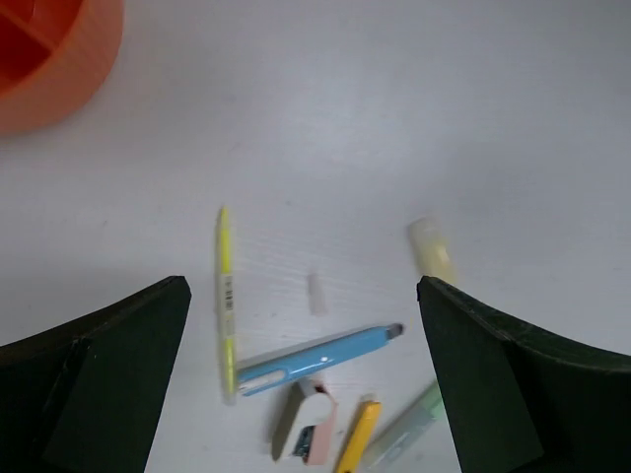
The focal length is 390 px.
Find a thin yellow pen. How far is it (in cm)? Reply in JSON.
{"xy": [227, 300], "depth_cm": 27.9}
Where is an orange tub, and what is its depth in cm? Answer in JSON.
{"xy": [60, 44], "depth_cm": 14.9}
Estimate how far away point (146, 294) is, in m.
0.121
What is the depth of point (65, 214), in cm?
24.0
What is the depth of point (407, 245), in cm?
31.7
